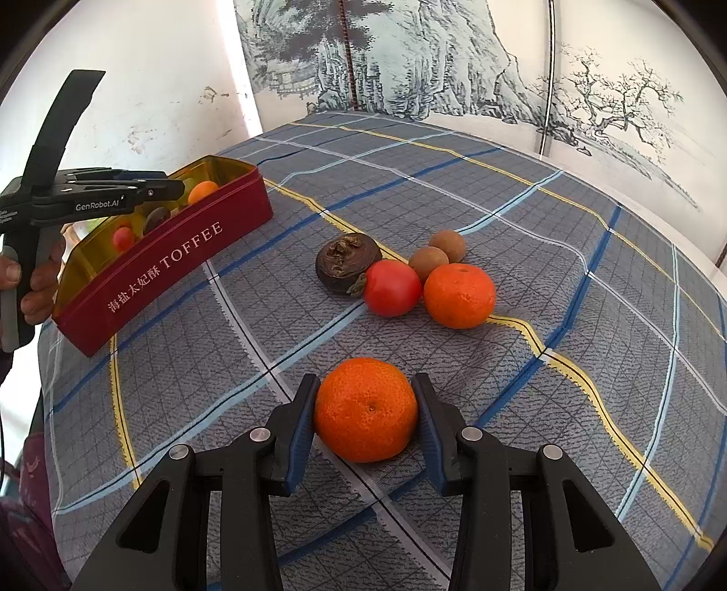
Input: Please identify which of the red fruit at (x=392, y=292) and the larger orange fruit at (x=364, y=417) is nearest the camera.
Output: The larger orange fruit.
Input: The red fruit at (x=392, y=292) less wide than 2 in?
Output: Yes.
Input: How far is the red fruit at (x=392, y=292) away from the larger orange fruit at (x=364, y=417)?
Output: Approx. 2.7 in.
